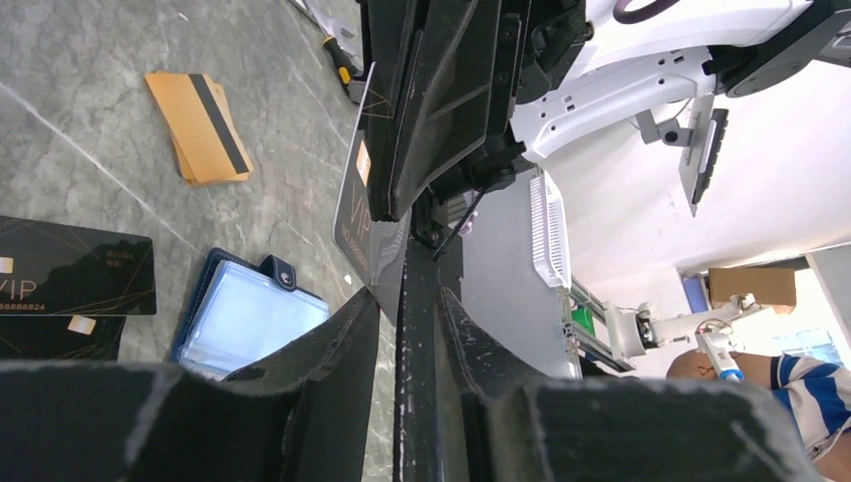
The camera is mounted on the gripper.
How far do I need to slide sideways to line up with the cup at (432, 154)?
Not in the image.

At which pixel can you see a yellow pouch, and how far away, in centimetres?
No yellow pouch visible.

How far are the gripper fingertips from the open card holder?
Roughly 19.7 cm.

